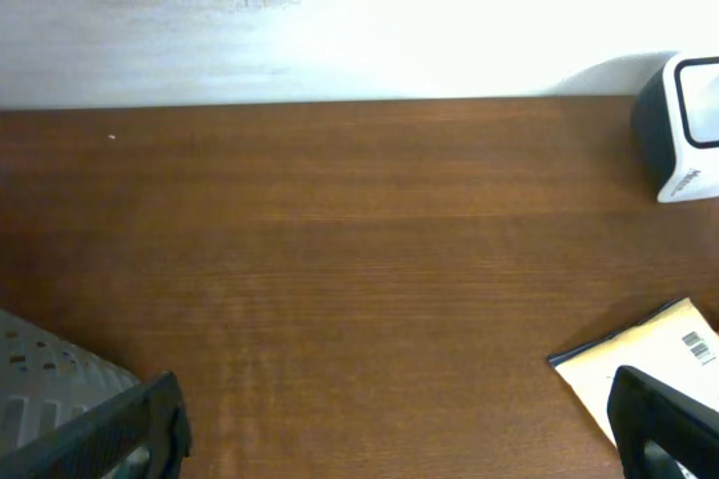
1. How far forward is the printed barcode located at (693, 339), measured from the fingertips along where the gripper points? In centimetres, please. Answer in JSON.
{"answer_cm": 20.9}
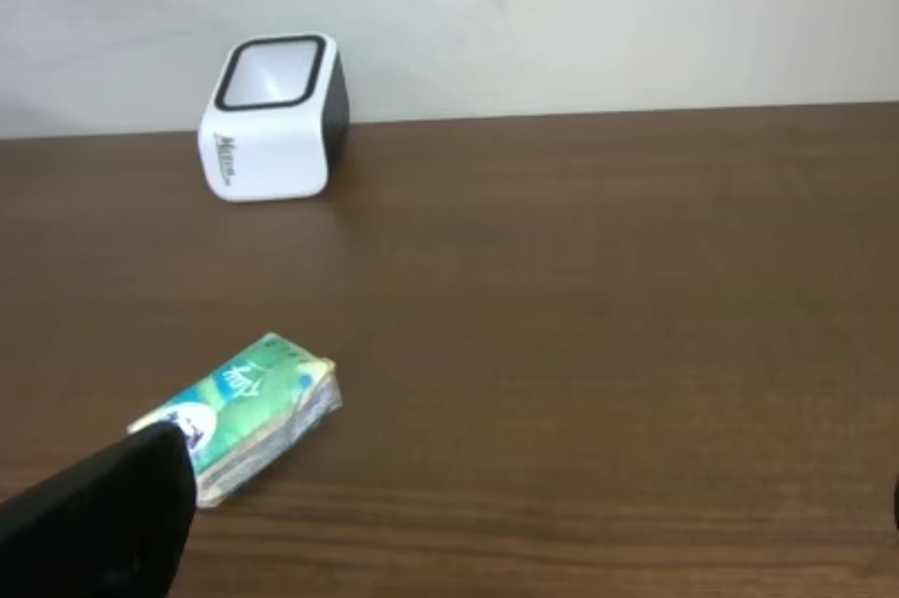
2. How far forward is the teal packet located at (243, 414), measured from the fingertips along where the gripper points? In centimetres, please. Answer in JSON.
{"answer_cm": 16.7}
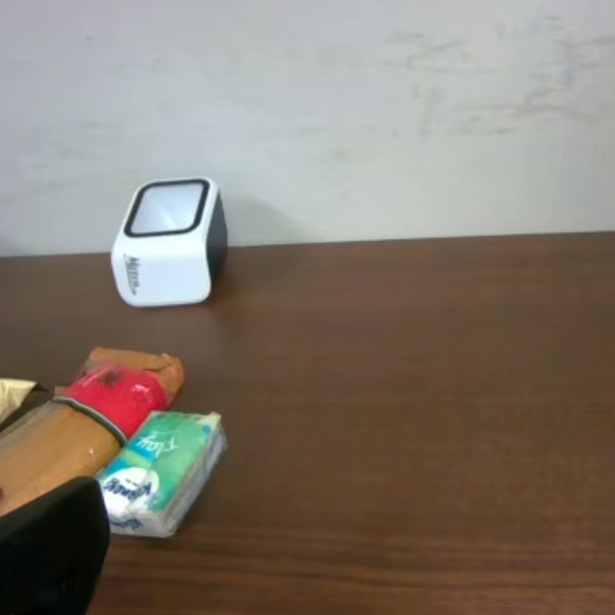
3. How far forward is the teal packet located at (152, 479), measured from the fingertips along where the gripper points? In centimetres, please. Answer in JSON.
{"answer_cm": 16.1}
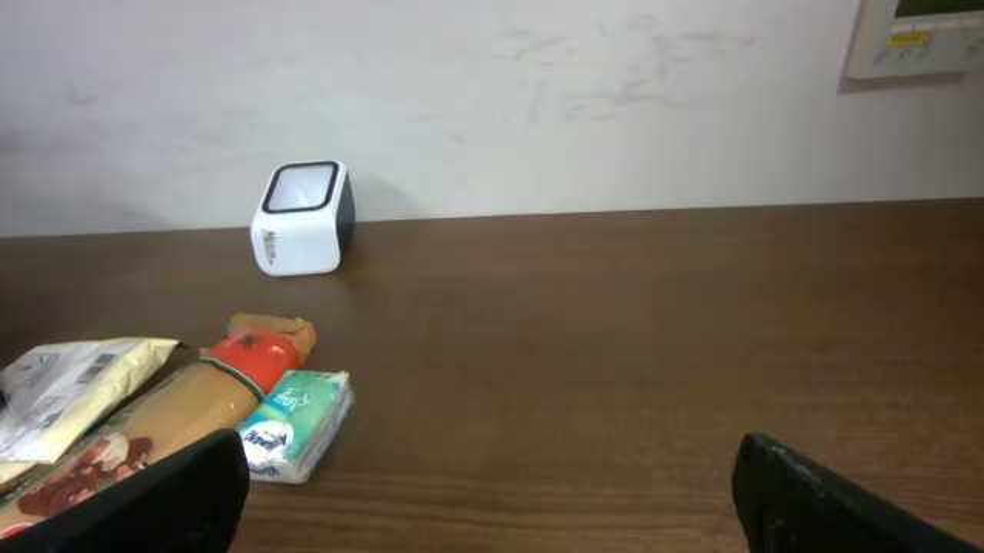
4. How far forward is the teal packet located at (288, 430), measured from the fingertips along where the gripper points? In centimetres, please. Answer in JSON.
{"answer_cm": 16.1}
